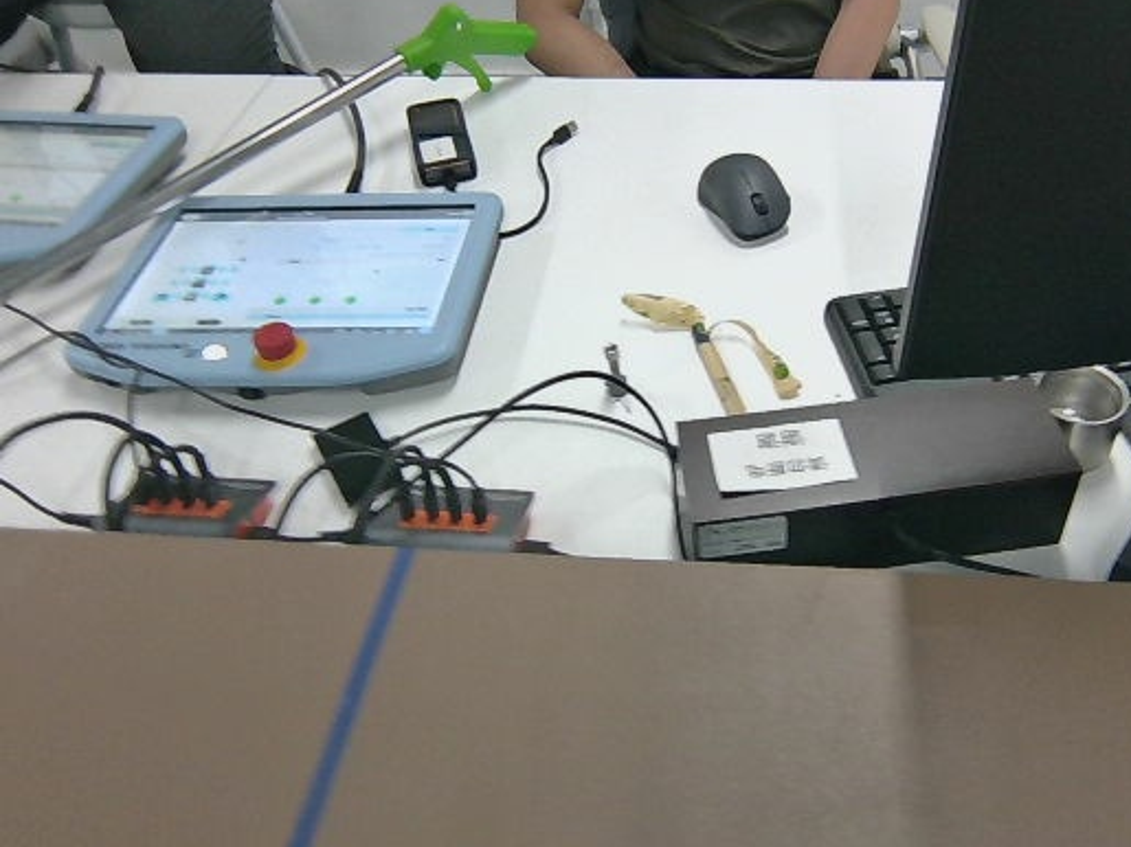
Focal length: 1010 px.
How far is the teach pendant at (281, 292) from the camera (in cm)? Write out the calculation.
True size ≈ 29.8 cm
Opposite edges: (108, 292), (484, 292)
Size in the image = 484 − 108 = 376 px
Depth = focal length × true size / size in the image = 1010 × 29.8 / 376 = 80.0 cm
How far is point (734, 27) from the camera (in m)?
1.30
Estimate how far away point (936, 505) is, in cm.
58.1
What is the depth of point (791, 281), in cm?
82.0
